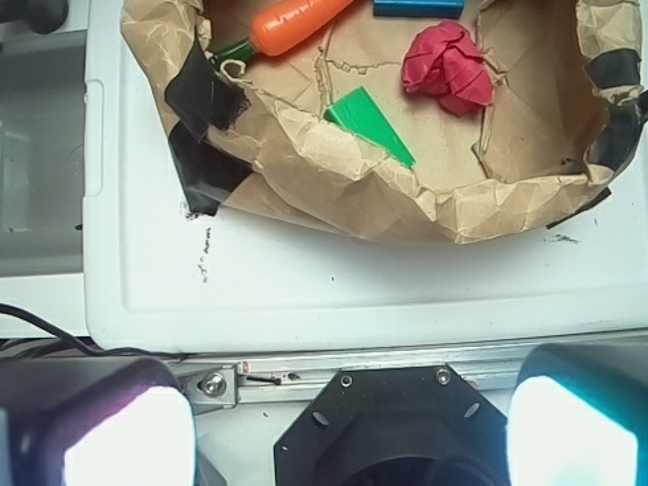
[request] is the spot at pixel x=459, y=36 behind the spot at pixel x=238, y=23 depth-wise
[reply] no
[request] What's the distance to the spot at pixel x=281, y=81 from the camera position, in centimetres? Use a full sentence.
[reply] The camera is separated from the spot at pixel x=281, y=81 by 29.6 cm.
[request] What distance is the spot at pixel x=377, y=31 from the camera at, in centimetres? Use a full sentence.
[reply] The estimated depth of the spot at pixel x=377, y=31 from the camera is 29.5 cm.
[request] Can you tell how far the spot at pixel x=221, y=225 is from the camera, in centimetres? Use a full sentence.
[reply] The spot at pixel x=221, y=225 has a depth from the camera of 30.9 cm.
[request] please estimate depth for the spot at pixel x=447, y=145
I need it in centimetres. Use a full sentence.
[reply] The camera sees the spot at pixel x=447, y=145 at a depth of 29.0 cm.
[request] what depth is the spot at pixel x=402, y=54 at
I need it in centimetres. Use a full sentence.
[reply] In this image, the depth of the spot at pixel x=402, y=54 is roughly 29.3 cm.
